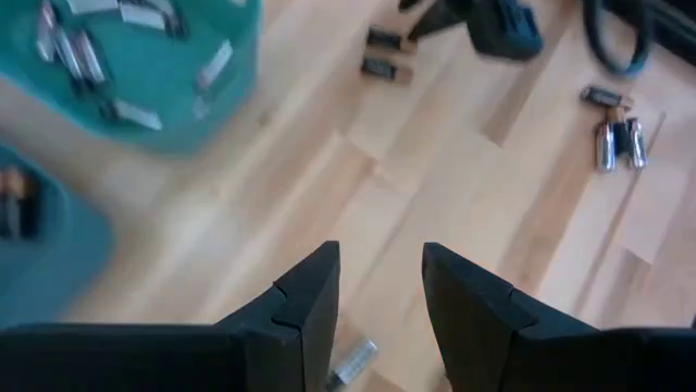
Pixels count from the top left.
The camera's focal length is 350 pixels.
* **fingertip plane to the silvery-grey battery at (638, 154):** 23.2 centimeters.
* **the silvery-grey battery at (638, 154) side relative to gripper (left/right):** Right.
